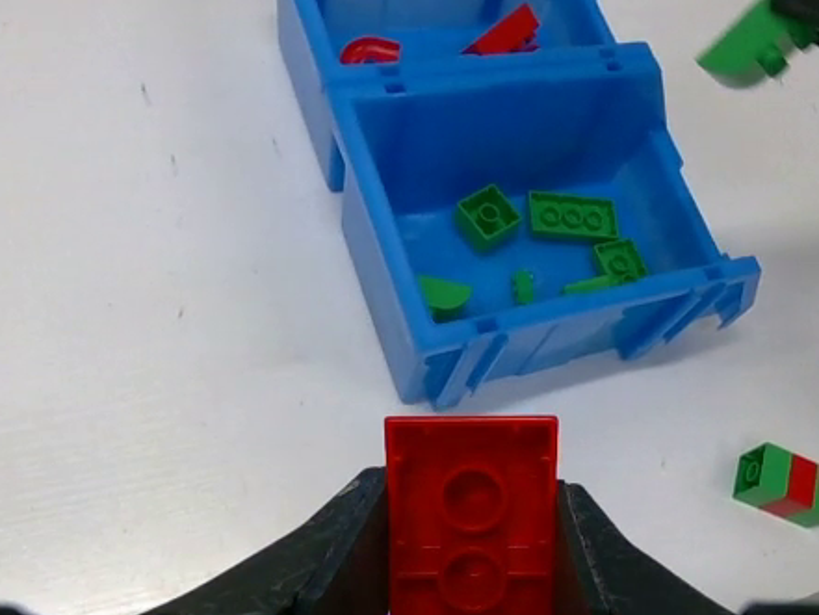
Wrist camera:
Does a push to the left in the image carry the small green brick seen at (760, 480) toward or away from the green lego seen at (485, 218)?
toward
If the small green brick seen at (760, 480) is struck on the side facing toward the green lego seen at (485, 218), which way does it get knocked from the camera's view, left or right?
right
